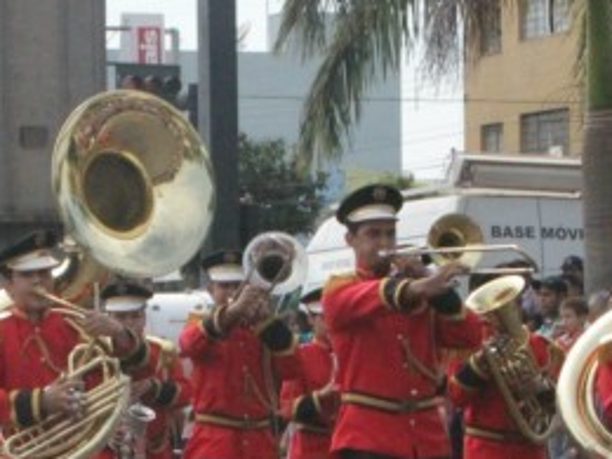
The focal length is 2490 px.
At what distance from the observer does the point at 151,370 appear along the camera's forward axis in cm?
1084

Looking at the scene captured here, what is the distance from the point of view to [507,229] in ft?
89.5

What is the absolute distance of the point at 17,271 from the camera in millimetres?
9559

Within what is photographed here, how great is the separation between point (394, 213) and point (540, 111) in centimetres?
3679

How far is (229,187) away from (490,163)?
1030cm

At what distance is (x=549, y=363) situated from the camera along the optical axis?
12.1 meters

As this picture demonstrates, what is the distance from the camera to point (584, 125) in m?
20.3

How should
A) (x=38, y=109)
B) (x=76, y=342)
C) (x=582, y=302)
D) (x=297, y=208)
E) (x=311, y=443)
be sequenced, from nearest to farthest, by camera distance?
(x=76, y=342)
(x=311, y=443)
(x=582, y=302)
(x=38, y=109)
(x=297, y=208)

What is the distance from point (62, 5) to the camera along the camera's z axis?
135 ft

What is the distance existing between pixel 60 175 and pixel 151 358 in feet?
5.06

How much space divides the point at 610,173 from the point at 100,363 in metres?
10.8

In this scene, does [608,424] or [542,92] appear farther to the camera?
[542,92]

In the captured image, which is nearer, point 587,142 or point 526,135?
point 587,142

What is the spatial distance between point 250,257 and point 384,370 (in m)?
0.77

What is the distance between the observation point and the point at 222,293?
12.0m

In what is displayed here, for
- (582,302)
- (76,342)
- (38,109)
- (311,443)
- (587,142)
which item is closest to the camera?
(76,342)

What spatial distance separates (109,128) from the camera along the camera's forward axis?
9.72m

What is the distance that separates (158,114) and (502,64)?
38.0 m

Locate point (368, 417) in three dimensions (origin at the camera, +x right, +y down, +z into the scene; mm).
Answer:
(244, 738, 9791)

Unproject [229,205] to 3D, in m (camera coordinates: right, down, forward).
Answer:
(-0.56, -0.17, 18.18)

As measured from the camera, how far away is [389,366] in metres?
9.89

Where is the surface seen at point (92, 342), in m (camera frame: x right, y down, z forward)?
(-0.82, 0.43, 9.54)

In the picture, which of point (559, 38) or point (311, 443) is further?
point (559, 38)
